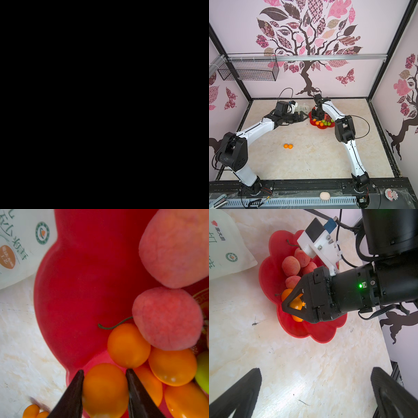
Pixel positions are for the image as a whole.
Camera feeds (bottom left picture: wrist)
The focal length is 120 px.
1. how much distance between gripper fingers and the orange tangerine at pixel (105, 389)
approximately 0.024 m
